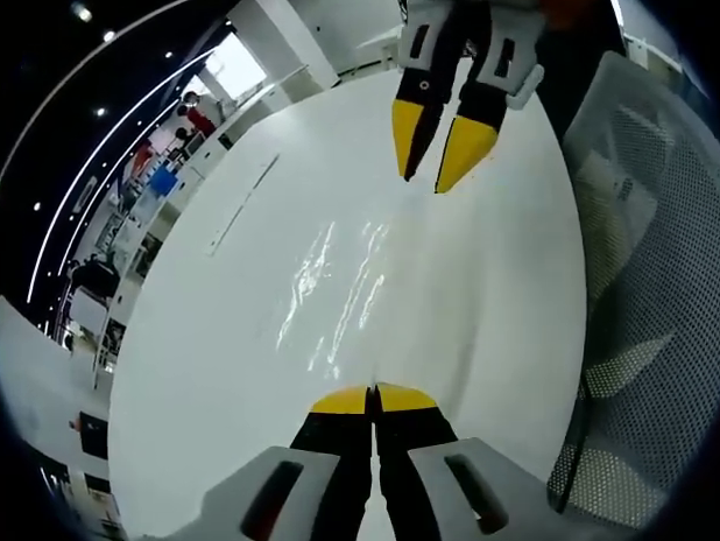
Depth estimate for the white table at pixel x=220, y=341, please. Its depth is about 30.6 cm.
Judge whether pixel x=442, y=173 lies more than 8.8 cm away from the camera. Yes.
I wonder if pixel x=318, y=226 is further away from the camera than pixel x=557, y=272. Yes.
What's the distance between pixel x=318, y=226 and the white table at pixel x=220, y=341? It's about 21.8 cm.
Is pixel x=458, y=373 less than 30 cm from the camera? Yes.
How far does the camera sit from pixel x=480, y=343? Somewhere near 17.0 cm.
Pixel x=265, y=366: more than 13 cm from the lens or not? Yes.
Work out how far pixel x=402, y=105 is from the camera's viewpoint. The camera is 11.8 cm from pixel x=402, y=105.
